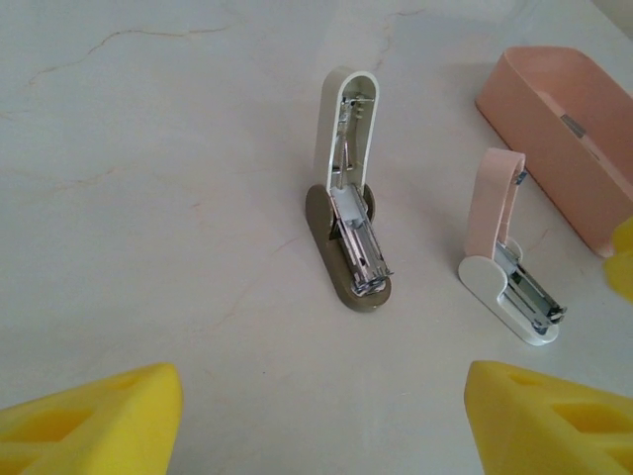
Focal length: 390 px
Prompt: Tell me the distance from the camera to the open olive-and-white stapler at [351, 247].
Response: 185 mm

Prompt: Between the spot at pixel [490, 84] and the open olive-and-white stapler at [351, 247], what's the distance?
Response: 212 mm

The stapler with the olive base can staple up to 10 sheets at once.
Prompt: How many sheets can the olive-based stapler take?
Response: It can staple up to 10 sheets at once.

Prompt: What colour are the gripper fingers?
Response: The gripper fingers are yellow.

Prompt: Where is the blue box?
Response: The box is pink, at the upper right.

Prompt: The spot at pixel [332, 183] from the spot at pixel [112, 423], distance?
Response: 143 mm

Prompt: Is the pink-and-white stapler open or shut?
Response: The pink-and-white stapler is open.

